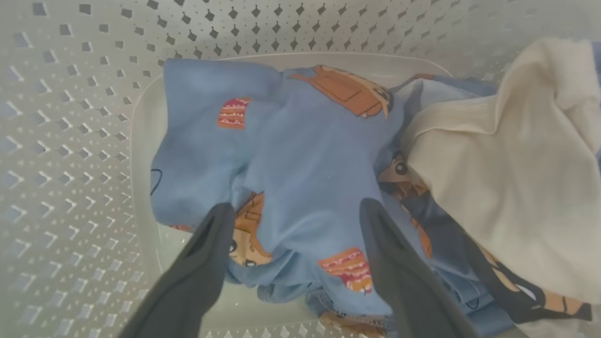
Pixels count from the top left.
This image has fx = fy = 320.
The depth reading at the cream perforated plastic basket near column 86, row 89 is 14.4 cm.
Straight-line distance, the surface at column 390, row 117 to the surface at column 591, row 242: 8.7 cm.
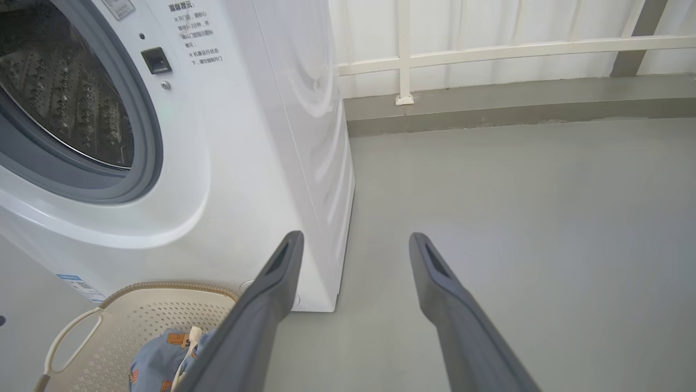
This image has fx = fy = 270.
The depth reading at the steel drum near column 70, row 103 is 52.1 cm.
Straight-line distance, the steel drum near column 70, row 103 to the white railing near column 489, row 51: 116.7 cm.
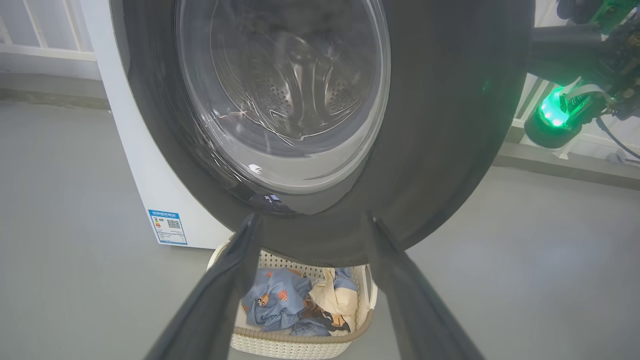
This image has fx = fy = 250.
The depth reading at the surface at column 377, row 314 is 53.6 cm.
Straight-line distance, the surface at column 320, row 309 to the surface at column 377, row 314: 16.5 cm.
